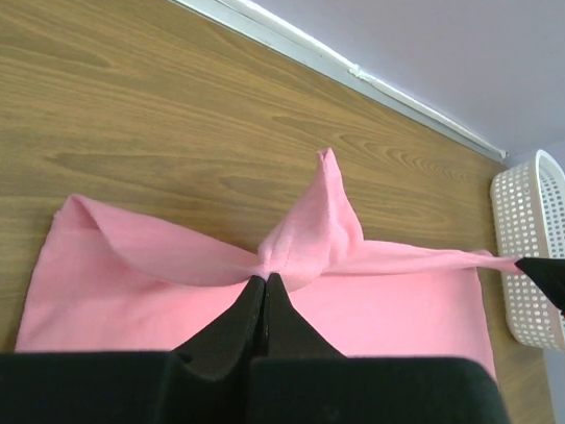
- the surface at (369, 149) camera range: 19.0 inches
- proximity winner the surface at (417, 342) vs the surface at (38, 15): the surface at (38, 15)
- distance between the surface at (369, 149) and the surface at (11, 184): 14.4 inches
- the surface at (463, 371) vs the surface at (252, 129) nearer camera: the surface at (463, 371)
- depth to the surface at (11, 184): 8.7 inches
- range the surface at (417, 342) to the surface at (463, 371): 19.0 inches
